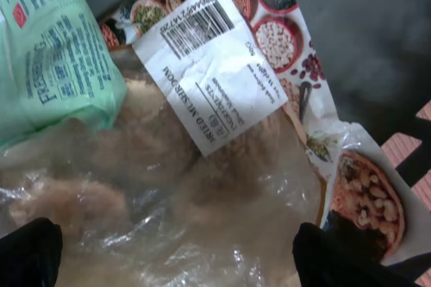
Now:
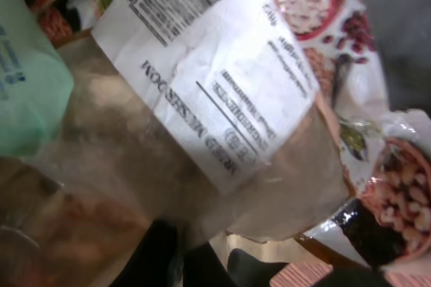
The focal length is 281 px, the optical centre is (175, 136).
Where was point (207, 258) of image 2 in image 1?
on the gripper
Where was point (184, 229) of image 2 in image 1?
on the gripper
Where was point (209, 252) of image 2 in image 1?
on the gripper
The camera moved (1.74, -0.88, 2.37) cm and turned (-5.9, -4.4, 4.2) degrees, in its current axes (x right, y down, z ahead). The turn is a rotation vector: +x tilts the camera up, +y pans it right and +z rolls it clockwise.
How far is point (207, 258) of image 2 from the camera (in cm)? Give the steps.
Match in image 1: it moves with the camera, so can't triangulate
Estimated depth ≈ 6.7 cm
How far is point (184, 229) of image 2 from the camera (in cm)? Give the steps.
Match in image 1: it moves with the camera, so can't triangulate
Estimated depth ≈ 8.5 cm
